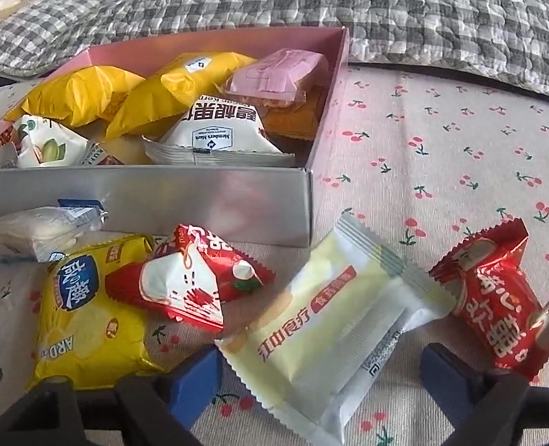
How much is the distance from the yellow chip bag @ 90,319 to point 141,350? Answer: 2.8 centimetres
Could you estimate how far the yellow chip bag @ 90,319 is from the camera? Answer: 15.1 centimetres
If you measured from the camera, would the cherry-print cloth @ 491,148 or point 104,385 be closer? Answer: point 104,385
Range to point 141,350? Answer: 14.3 centimetres
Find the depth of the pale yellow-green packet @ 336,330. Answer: 15.2 centimetres
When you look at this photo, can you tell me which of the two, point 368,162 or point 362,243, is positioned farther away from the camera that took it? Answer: point 368,162
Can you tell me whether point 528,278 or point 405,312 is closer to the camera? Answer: point 405,312
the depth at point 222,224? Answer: 20.0 centimetres
